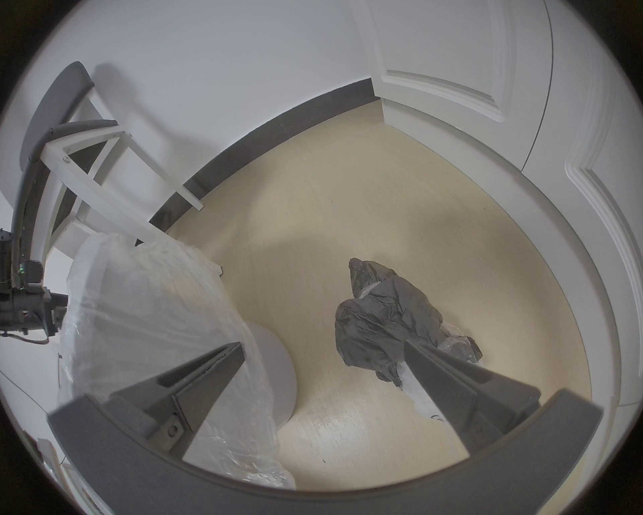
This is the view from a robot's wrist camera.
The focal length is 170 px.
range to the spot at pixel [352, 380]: 19.1 centimeters
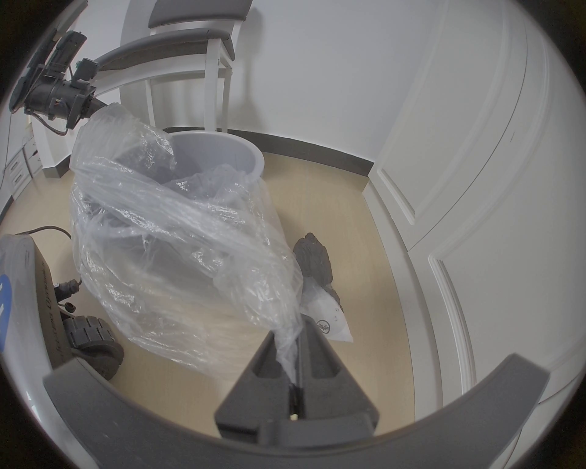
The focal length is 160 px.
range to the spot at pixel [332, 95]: 54.3 centimeters
